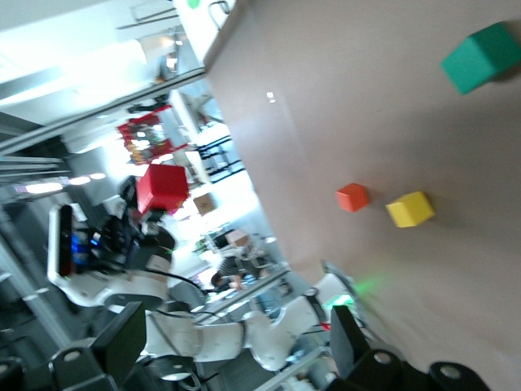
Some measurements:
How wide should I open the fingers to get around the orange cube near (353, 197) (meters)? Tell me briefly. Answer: 0.077 m
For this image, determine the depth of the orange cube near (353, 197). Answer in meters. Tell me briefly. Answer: 0.751 m.
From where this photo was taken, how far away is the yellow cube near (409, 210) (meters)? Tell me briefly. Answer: 0.577 m or so.
